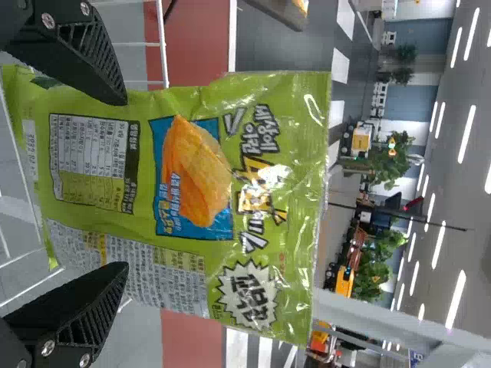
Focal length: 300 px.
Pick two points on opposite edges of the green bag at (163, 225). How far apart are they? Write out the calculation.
Real size ≈ 14.0 cm
Edge pixels: (162, 307), (166, 89)
Size in the image = sqrt((166 - 162)^2 + (307 - 89)^2) = 218 px
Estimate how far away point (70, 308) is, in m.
0.103
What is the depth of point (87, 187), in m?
0.190
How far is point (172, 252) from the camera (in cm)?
18.6
